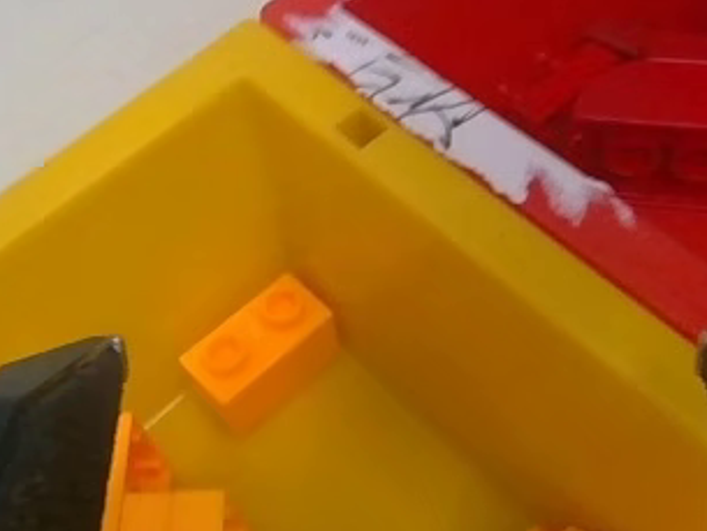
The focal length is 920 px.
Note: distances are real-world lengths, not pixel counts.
est. distance pixel column 274, row 119 to pixel column 673, row 54: 4.1 in
camera depth of pixel column 286, row 191: 6.5 in
nearer the camera, pixel column 260, row 170 or pixel column 455, row 249: pixel column 455, row 249
farther target (pixel column 673, row 54, pixel column 608, row 256): pixel column 673, row 54
range pixel column 455, row 249 to pixel column 286, row 191: 1.7 in
sensor-to-pixel column 274, row 119 distance: 6.0 in
pixel column 33, row 237 depth: 5.5 in
